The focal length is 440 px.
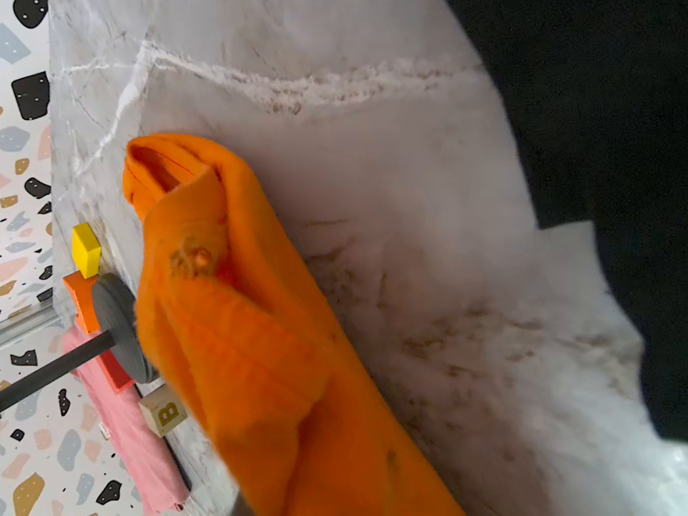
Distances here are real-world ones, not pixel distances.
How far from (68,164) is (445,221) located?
1.228 feet

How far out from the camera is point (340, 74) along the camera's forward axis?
0.145m

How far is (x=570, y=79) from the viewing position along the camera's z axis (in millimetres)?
86

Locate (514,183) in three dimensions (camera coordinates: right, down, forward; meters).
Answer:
(0.044, -0.019, 0.124)

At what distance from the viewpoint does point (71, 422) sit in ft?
2.431

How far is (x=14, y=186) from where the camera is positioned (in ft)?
1.482

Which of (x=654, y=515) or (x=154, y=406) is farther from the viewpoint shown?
(x=154, y=406)

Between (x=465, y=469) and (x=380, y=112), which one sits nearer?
(x=380, y=112)

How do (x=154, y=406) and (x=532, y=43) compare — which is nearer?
(x=532, y=43)

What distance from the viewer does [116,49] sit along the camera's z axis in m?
0.237

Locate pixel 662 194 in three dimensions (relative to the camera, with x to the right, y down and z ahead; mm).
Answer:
(54, -10, 84)

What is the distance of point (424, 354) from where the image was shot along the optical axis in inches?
6.73

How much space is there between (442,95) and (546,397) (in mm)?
90

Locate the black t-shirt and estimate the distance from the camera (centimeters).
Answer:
(687,126), 7.8 centimeters

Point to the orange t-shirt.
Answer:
[264, 357]

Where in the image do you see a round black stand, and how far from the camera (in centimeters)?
(121, 329), 38.9 centimeters

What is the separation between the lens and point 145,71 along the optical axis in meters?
0.225

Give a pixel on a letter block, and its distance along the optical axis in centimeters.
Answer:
(166, 412), 39.8 centimeters

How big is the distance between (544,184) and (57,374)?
1.408 ft

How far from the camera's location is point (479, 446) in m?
0.172

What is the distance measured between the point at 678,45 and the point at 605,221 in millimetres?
29
